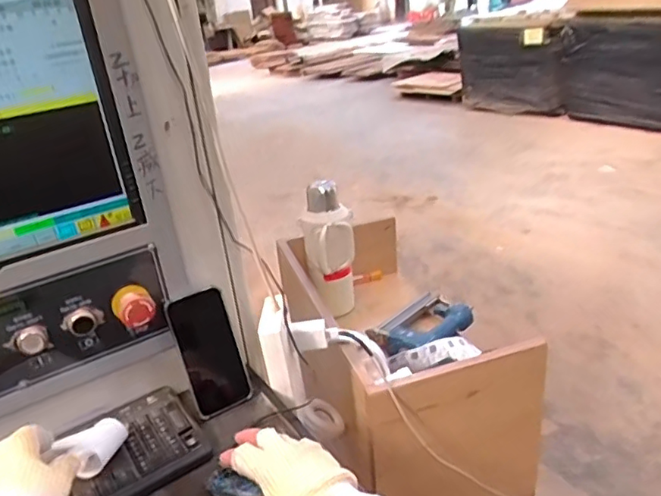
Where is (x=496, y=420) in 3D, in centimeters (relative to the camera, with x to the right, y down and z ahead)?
(25.8, 26.9, 87.3)

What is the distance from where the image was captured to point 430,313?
1.159m

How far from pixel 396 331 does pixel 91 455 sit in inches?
24.27

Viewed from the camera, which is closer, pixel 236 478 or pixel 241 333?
pixel 236 478

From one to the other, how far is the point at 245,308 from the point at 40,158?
12.97 inches

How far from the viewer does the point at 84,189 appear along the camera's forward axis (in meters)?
0.625

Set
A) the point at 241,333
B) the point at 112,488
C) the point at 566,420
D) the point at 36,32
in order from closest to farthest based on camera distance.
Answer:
the point at 36,32, the point at 112,488, the point at 241,333, the point at 566,420

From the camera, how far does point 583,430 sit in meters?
1.979

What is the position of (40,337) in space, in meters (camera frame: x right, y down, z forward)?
(-0.325, 0.100, 0.628)

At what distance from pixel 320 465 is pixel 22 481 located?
27.2cm

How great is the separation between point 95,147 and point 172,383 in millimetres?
333

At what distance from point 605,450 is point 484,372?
139.7 centimetres

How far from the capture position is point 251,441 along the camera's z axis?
23.54 inches

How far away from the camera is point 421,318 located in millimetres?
1143

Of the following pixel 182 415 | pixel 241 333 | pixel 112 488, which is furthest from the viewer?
pixel 241 333

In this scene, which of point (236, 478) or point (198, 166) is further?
point (198, 166)

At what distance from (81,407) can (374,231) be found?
0.791 m

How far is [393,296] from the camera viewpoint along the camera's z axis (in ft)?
4.482

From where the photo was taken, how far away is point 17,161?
58.2 cm

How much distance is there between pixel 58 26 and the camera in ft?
1.837

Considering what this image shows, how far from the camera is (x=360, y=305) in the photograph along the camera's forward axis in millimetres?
1360

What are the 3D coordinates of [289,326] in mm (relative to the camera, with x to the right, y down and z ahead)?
(-57, 111, 790)
